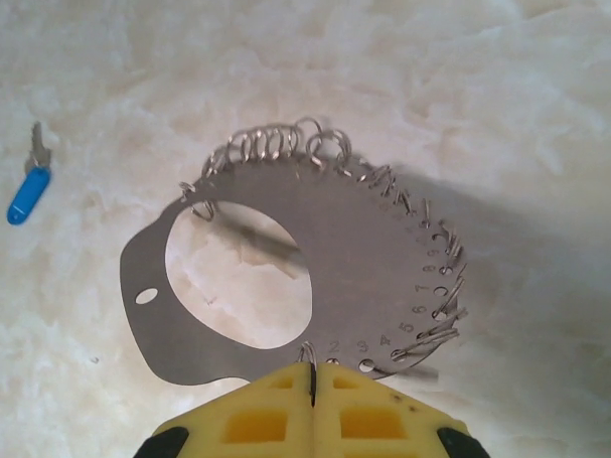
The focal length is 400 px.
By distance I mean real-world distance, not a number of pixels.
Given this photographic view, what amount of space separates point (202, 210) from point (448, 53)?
6.58 inches

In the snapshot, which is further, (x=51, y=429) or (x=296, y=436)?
(x=51, y=429)

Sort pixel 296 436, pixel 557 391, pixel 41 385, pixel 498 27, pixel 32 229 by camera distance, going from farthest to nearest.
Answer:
pixel 32 229, pixel 41 385, pixel 498 27, pixel 557 391, pixel 296 436

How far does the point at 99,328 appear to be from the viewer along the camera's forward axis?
0.242m

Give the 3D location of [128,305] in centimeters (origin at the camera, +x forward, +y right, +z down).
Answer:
(23.9, -10.7, 4.6)

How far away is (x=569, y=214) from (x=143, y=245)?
23.3cm

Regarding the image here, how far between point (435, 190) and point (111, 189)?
8.46 inches

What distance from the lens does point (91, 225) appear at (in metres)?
0.272

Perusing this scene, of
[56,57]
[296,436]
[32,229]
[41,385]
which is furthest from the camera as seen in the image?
[56,57]

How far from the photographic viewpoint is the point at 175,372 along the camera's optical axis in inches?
8.37

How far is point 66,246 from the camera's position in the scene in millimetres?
274

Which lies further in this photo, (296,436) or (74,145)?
(74,145)

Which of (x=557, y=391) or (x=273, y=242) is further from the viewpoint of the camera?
(x=273, y=242)

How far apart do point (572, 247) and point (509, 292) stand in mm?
33

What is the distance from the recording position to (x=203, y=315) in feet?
0.719

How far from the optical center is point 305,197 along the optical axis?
211 mm

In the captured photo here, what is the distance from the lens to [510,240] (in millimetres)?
177

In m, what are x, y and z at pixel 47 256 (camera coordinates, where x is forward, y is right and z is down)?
(0.278, -0.180, 0.019)

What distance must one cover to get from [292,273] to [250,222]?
0.135 feet

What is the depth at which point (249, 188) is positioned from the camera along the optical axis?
0.756ft

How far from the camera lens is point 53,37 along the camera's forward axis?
365 mm

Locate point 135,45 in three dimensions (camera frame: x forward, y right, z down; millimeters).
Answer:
(319, -136, -147)

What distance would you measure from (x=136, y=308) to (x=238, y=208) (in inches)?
3.36
